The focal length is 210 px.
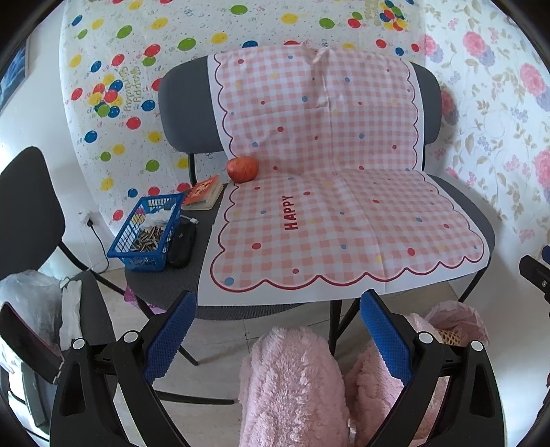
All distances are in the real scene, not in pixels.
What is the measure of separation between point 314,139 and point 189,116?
1.077 ft

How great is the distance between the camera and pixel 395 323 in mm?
75

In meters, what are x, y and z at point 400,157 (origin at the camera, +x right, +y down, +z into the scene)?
(0.370, -0.229, 0.525)

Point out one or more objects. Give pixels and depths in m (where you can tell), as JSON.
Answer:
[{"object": "pink checked cloth", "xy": [337, 213], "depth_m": 0.382}, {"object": "grey bench", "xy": [481, 220]}, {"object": "black case", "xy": [181, 246], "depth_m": 0.333}, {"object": "black chair", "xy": [31, 213]}, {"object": "red apple", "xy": [242, 169], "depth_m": 0.503}, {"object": "book", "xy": [204, 194], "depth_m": 0.441}]

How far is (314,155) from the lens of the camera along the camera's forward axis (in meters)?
0.532

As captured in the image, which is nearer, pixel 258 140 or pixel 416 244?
pixel 416 244

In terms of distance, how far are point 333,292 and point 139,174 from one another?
0.716 meters

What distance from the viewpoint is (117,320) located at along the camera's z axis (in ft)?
2.474

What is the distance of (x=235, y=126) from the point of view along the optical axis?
471 millimetres

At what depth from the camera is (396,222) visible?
0.358m

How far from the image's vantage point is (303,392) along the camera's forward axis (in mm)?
210

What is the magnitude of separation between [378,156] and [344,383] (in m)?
0.568

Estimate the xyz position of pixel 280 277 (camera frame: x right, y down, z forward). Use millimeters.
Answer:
(5, 61, 297)

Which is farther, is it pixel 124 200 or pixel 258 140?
pixel 124 200

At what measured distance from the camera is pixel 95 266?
0.844 metres

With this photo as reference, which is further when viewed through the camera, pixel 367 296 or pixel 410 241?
pixel 410 241

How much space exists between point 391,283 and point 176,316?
31.1 centimetres

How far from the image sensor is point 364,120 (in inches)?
18.38
